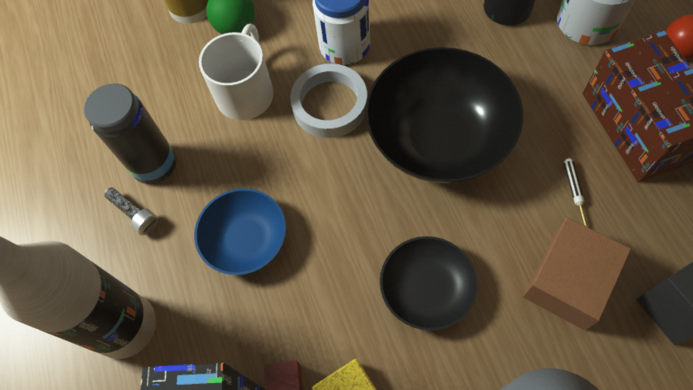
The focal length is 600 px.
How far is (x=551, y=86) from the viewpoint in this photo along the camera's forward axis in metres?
0.80

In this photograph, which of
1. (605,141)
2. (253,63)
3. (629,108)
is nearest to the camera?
(629,108)

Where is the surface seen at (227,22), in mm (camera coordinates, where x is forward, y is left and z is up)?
(818, 162, 234)

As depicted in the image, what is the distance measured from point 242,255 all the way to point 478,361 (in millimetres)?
298

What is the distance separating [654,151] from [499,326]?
0.873ft

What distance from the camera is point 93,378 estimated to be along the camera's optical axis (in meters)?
0.68

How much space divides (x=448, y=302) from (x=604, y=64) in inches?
13.38

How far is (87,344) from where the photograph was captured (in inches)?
23.94

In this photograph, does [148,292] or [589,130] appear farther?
[589,130]

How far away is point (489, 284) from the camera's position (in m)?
0.70

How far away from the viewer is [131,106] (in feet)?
2.14

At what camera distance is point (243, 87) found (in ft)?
2.45

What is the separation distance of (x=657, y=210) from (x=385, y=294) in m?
0.34

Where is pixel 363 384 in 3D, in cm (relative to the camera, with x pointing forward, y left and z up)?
(63.6, -1.8, -19.9)

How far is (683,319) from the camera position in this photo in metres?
0.62

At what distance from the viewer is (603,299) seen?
0.63 m

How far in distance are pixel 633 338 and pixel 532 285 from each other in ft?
0.44

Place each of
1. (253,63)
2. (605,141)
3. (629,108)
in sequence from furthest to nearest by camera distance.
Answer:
(253,63), (605,141), (629,108)

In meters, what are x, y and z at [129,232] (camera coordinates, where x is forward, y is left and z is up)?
(0.752, 0.270, -0.047)

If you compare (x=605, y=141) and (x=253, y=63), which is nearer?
(x=605, y=141)

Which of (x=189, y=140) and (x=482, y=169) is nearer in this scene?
(x=482, y=169)

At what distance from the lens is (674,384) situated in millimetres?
644

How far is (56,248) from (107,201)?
0.25 m
